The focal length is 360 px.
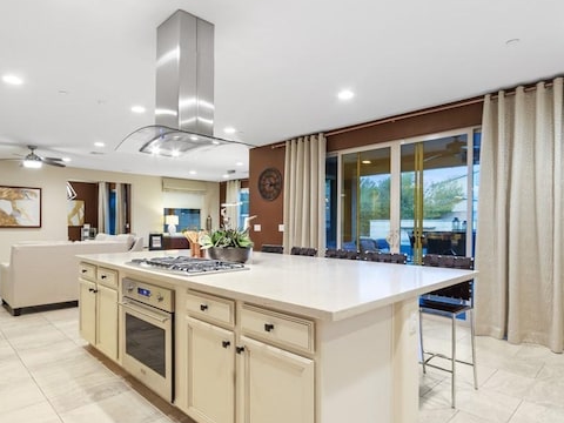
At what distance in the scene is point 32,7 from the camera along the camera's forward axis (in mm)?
2177

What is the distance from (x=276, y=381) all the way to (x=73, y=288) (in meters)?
4.19

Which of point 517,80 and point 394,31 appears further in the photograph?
point 517,80

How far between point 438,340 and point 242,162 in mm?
5547

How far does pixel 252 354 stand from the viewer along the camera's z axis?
1552 mm

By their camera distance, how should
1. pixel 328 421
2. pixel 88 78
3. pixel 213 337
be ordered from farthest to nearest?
pixel 88 78, pixel 213 337, pixel 328 421

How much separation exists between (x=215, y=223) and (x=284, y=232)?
20.4ft

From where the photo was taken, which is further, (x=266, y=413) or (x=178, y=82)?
(x=178, y=82)

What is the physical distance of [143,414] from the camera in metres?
2.09

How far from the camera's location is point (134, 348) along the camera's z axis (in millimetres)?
2361

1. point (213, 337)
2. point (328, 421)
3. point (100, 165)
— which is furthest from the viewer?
point (100, 165)

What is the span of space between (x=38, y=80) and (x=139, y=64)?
3.76 ft

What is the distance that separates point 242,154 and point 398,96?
139 inches

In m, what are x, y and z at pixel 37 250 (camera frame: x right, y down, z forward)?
(-3.09, 0.50, 4.27)

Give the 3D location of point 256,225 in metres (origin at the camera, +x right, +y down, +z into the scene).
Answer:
(-0.49, 0.26, 6.73)

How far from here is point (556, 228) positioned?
11.5ft

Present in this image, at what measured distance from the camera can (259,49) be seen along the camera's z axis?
286 cm

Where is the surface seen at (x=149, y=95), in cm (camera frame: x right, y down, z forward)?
(-145, -127, 383)

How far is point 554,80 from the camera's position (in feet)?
11.8

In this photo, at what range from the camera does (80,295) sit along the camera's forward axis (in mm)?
3118

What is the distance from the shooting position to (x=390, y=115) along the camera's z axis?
191 inches

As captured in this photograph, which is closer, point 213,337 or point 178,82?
point 213,337

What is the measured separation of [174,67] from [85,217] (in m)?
8.81
